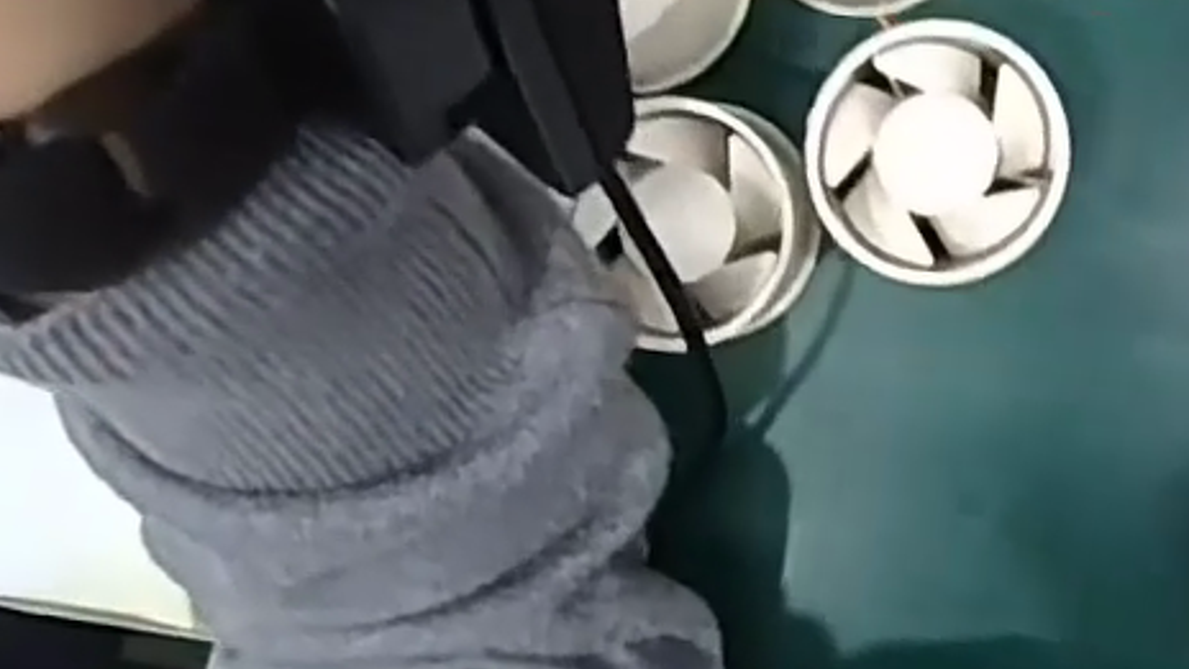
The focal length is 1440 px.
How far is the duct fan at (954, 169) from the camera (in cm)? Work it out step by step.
Endpoints: (804, 152), (1071, 152)
Actual span ≈ 5.8 cm
Span in pixels = 1071 - 804 = 267 px
Distance = focal length · actual span / span in pixels = 1440 · 5.8 / 267 = 31.3 cm
